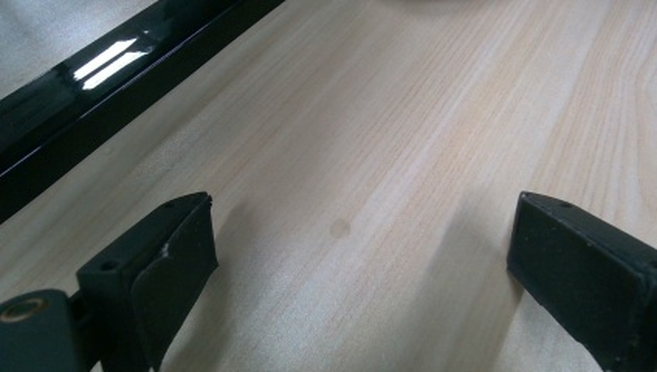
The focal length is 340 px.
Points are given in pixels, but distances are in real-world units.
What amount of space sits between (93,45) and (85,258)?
0.077m

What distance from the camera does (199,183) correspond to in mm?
111

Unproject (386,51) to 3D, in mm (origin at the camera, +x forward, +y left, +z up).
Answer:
(141, -24, 56)

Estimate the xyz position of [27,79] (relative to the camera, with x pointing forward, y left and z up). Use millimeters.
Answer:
(131, 119, 42)

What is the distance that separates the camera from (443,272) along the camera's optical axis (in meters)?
0.099

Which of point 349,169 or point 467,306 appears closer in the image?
point 467,306

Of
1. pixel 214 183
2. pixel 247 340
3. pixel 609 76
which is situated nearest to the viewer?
pixel 247 340

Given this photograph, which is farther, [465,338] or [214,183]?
[214,183]

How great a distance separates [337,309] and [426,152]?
6.1cm

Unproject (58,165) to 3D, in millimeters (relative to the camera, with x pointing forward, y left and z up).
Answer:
(108, 88, 7)

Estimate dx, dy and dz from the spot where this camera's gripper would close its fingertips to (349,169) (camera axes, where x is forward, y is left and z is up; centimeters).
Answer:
(0.1, 0.3, 1.3)

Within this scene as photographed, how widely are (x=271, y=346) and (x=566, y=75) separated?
0.150 metres

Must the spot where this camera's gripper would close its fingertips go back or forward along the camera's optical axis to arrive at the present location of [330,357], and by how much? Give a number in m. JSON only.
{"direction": "back", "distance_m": 0.026}

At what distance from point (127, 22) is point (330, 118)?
0.086 metres

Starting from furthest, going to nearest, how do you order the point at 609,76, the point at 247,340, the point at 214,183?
the point at 609,76
the point at 214,183
the point at 247,340

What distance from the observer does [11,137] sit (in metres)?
0.103

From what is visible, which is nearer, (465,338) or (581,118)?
(465,338)

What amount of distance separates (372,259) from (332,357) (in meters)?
0.029

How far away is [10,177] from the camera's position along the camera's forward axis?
0.100 metres

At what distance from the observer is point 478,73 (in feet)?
0.446

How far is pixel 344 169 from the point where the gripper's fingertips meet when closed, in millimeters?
14

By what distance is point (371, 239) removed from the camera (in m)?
0.103

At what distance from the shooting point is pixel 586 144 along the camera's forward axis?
4.73 inches

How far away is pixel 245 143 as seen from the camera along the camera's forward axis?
0.119m

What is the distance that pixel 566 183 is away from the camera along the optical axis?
0.113 meters

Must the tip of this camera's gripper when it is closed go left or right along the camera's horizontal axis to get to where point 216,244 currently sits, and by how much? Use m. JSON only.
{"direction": "left", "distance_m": 0.044}
